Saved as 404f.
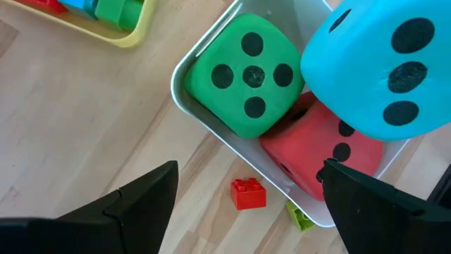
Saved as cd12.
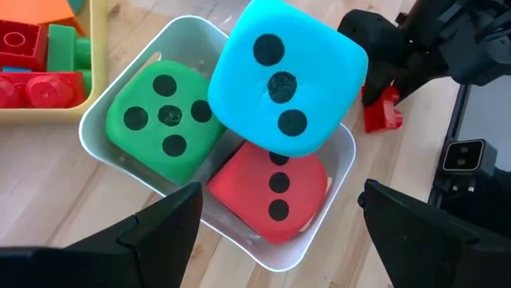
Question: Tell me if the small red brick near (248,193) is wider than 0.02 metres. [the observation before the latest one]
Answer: Yes.

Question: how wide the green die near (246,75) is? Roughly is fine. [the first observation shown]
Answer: 0.08 metres or so.

